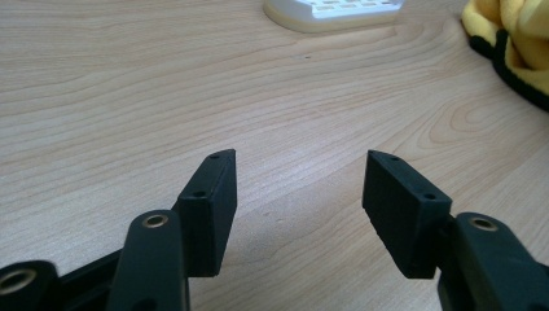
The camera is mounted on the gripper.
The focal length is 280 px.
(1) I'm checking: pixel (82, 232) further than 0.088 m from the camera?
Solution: Yes
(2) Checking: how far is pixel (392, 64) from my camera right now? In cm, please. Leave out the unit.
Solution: 25.1
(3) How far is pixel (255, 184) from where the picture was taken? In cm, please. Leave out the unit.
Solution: 14.2
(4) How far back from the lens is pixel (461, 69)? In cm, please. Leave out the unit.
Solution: 27.5
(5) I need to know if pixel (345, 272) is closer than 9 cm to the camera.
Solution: No
